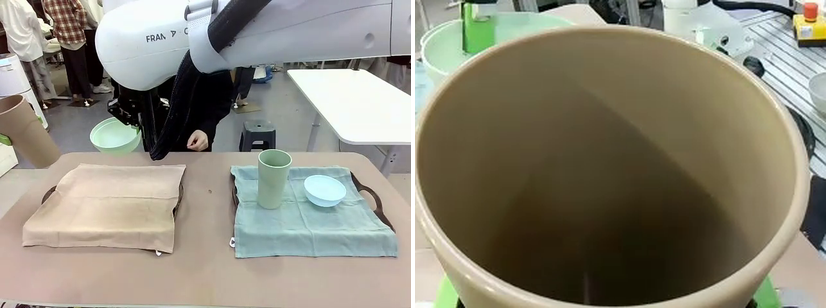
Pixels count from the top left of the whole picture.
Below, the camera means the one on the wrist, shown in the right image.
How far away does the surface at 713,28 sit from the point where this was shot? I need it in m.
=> about 1.019 metres
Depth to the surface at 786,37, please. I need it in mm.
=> about 1118 millimetres
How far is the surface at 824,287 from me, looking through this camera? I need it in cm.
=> about 43.8 centimetres
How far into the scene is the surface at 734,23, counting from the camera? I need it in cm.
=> about 105.0 centimetres
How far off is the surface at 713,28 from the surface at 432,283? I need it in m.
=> about 0.788 metres
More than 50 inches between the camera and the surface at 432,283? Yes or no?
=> no
